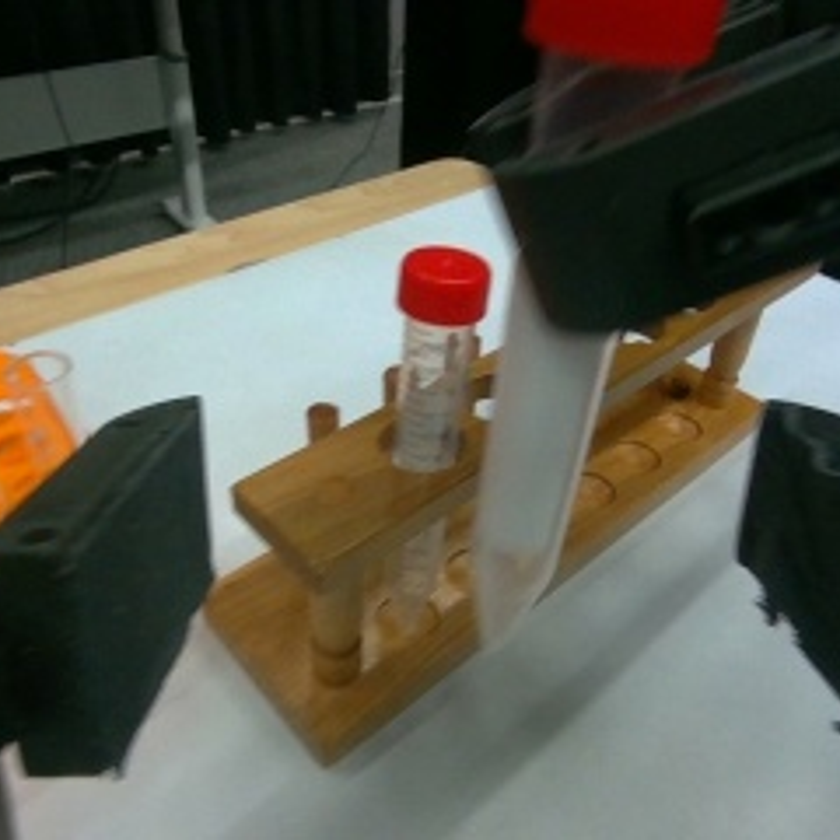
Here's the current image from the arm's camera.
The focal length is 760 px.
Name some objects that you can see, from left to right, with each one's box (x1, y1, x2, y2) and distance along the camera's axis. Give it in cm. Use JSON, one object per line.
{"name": "wooden test tube rack", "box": [206, 273, 808, 763], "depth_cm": 23.3}
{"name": "clear uncapped test tube", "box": [388, 245, 490, 630], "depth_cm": 16.5}

